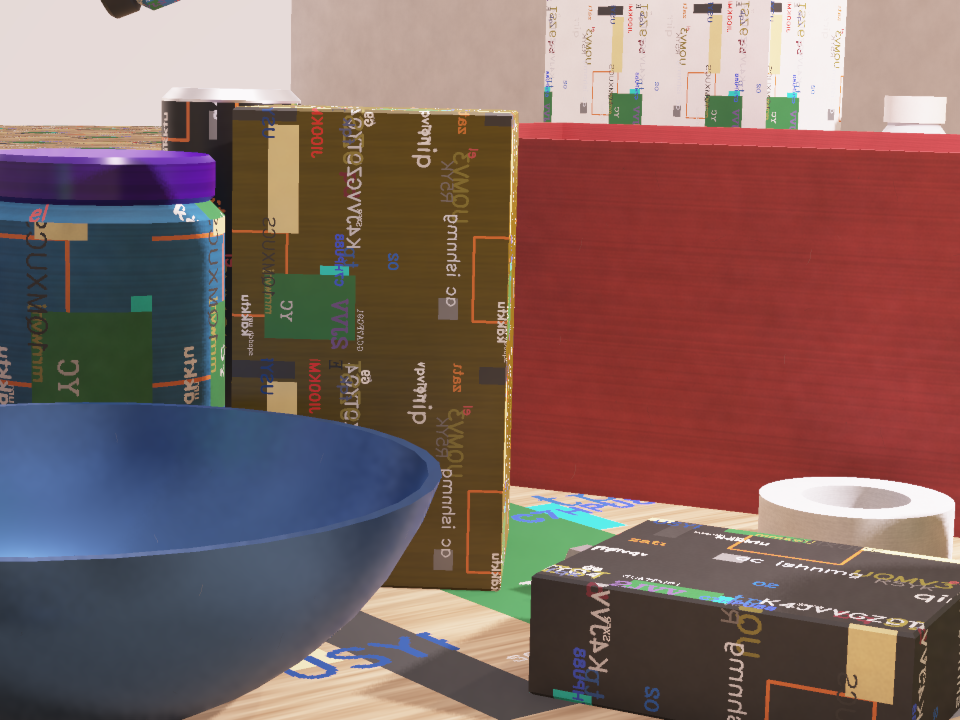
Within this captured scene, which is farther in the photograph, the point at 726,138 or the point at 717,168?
the point at 726,138

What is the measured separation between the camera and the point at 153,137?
4.469 metres

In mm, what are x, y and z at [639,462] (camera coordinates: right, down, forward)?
(54, 34, 627)

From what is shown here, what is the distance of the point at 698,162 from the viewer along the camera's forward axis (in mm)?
606

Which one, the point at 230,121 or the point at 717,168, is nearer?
the point at 717,168

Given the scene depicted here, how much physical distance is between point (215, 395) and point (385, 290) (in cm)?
12.9

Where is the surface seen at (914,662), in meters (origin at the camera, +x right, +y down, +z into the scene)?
(0.089, 0.062, 0.381)

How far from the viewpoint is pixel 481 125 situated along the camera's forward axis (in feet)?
1.617

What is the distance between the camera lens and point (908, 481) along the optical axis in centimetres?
59.0

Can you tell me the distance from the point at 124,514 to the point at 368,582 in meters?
0.121

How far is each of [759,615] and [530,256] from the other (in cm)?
25.8

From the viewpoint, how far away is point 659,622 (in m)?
0.407

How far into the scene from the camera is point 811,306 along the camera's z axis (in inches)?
23.47

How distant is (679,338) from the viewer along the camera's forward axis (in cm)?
61.6

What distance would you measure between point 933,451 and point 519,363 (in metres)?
0.143

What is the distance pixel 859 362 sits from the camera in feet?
1.942

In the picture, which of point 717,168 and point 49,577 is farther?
point 717,168
